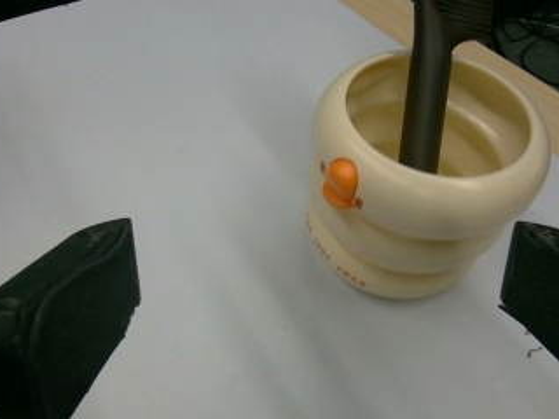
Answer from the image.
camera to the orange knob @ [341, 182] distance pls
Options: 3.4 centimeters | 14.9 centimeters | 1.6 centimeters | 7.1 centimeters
14.9 centimeters
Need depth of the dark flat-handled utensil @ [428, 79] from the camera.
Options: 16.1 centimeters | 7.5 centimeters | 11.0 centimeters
16.1 centimeters
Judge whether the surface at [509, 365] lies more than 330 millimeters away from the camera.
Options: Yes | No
No
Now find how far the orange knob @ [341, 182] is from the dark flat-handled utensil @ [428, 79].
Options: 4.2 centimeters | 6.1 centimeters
6.1 centimeters
